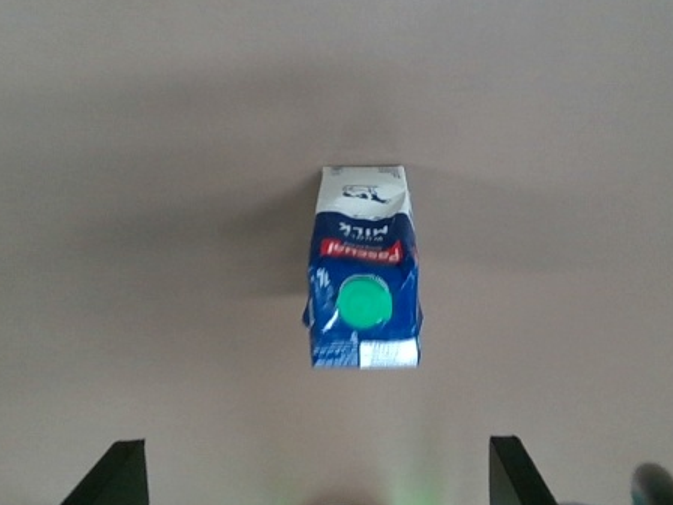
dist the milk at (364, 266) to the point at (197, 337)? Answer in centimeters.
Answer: 30.6 centimeters
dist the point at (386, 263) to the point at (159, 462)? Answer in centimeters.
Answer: 45.7 centimeters
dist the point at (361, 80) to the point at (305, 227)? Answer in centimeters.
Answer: 14.9 centimeters
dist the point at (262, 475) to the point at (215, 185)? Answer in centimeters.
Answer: 35.6 centimeters
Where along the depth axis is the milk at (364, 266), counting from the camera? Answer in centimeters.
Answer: 37.0 centimeters
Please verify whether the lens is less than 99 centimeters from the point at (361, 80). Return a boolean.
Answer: true
